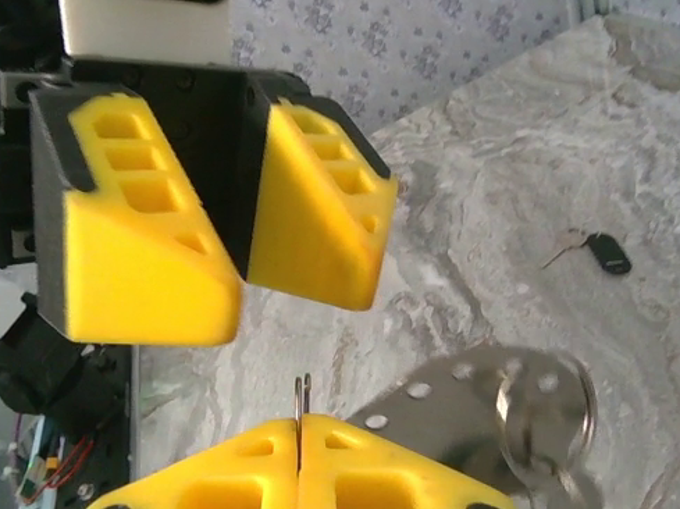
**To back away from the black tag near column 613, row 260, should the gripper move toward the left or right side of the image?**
Left

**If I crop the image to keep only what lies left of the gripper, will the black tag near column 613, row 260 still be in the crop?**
No

